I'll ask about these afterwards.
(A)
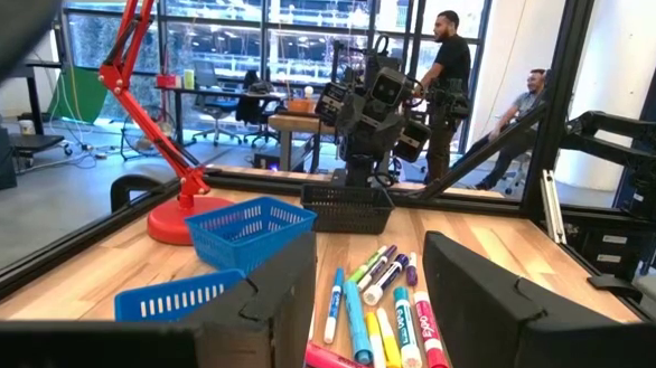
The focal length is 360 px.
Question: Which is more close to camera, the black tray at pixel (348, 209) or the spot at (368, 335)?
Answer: spot at (368, 335)

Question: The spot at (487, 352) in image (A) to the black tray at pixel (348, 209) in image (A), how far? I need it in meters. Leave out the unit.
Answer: 0.53

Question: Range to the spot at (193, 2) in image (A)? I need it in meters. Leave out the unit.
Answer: 3.77

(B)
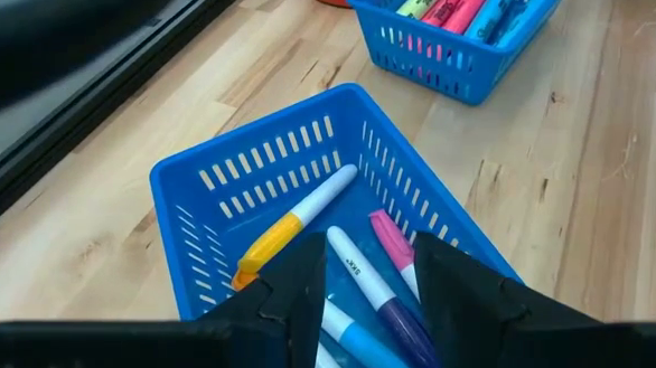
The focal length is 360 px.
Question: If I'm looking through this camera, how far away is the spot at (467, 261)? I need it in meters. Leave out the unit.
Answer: 0.08

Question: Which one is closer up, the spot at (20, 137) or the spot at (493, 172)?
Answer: spot at (493, 172)

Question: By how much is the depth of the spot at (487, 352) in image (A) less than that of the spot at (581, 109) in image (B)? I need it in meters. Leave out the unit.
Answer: 0.16

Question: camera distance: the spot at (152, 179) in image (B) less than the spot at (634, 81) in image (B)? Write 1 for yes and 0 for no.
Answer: 1

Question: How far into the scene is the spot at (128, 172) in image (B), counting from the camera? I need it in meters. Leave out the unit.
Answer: 0.25

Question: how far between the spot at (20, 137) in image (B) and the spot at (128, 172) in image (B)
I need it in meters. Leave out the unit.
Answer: 0.08

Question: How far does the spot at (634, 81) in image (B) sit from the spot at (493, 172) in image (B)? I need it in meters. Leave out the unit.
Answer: 0.13

